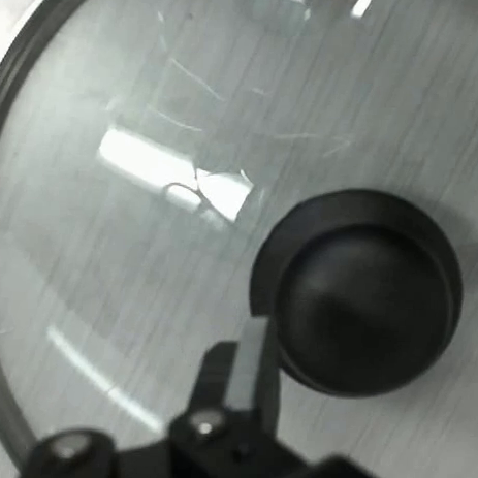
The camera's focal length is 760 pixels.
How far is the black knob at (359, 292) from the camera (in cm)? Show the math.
True size: about 6.1 cm
Endpoints: (307, 201), (410, 381)
Size in pixels = sqrt((410 - 307)^2 + (381 - 201)^2) = 207 px
Distance from the camera = focal length * true size / size in pixels = 760 * 6.1 / 207 = 22.4 cm
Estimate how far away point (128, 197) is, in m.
0.239
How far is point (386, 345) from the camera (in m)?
0.209
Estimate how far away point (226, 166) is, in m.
0.238
